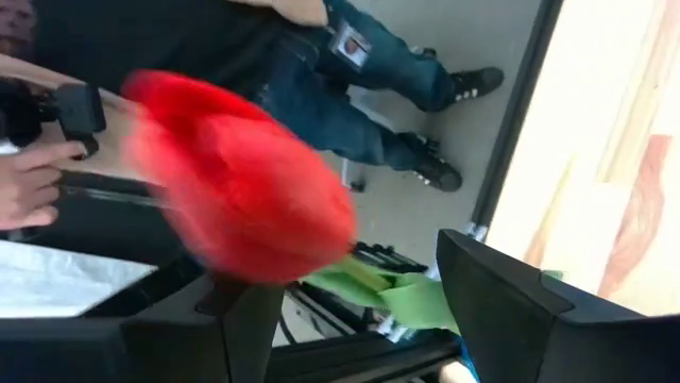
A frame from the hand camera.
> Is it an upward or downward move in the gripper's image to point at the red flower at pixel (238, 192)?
Judging by the wrist camera, the tool tip reaches alignment with the red flower at pixel (238, 192) by moving up.
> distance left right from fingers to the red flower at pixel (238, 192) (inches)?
The lateral move that lines the hand up with the red flower at pixel (238, 192) is 1.3 inches left.
